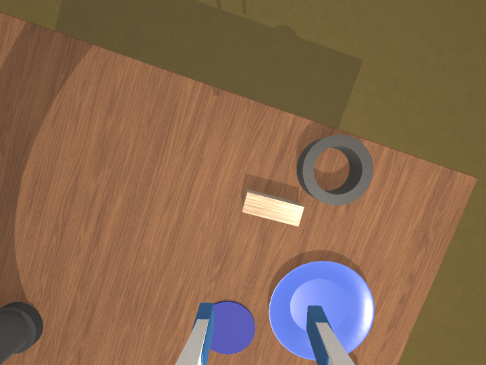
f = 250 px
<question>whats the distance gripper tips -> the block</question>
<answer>~25.6 centimeters</answer>
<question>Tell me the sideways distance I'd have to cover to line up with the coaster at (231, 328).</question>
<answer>Left by 3.7 centimeters</answer>
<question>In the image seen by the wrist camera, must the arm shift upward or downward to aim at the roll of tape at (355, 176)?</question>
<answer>Up</answer>
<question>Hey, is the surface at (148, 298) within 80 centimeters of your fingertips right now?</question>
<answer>Yes</answer>
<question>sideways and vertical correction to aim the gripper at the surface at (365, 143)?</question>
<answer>Right by 19.6 centimeters and up by 11.2 centimeters</answer>
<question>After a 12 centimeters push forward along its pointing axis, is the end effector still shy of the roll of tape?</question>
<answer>Yes</answer>
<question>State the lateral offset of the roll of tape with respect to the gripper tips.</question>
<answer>Right by 16.9 centimeters</answer>
